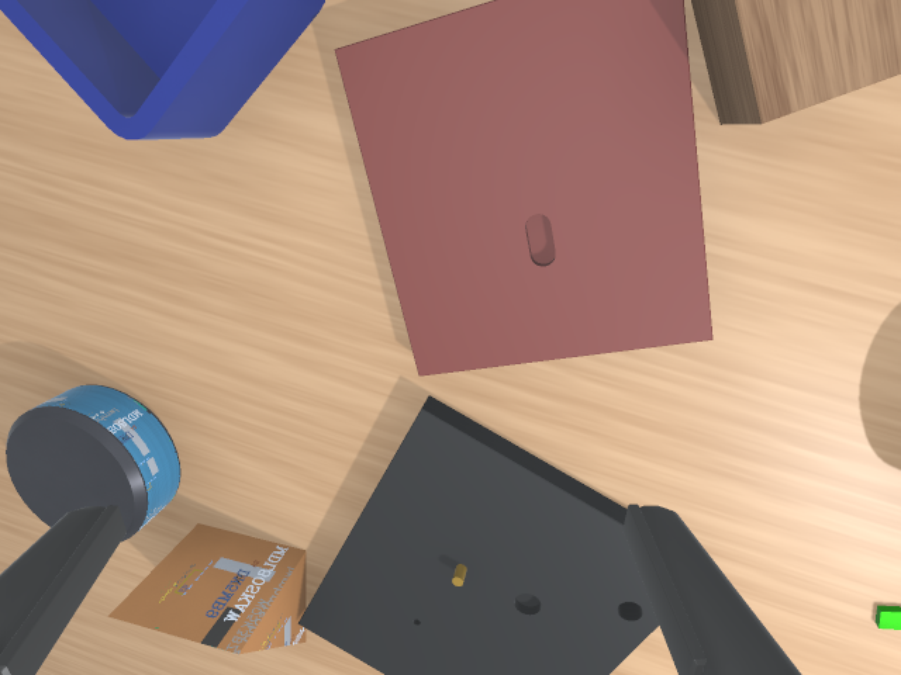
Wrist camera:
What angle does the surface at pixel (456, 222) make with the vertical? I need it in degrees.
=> 90
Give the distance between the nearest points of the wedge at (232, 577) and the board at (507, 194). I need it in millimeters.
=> 143
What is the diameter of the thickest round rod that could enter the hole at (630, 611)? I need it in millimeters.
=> 12
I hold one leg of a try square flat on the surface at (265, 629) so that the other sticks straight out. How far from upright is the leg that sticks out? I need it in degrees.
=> 90
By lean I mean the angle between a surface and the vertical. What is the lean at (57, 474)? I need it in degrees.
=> 90
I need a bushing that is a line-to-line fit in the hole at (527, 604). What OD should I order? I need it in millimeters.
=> 14
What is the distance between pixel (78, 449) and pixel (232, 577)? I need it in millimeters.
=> 102
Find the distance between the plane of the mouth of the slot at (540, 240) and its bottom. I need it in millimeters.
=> 5
